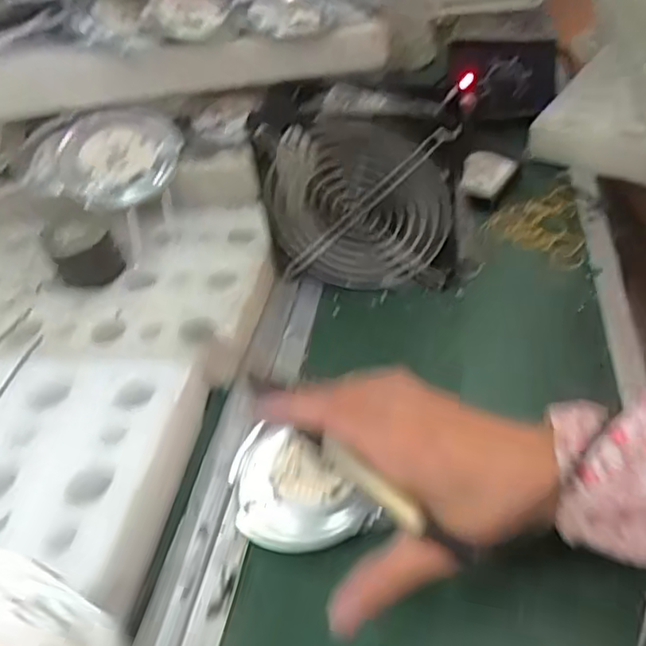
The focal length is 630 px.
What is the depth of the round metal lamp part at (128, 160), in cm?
55.7
